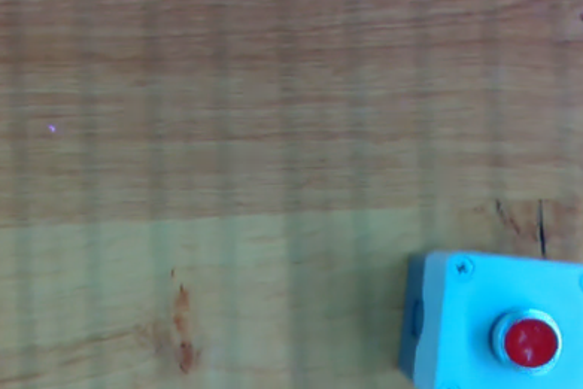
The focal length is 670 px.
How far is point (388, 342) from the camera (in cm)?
40.1
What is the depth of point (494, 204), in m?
0.398
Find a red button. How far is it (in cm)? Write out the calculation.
Position in the image: (530, 336)
Edges: (504, 343), (558, 343)
Apparent size = 558 - 504 = 54 px
Physical size ≈ 2.4 cm
Distance = focal length × physical size / apparent size = 670 × 2.4 / 54 = 29.8 cm
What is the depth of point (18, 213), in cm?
40.2
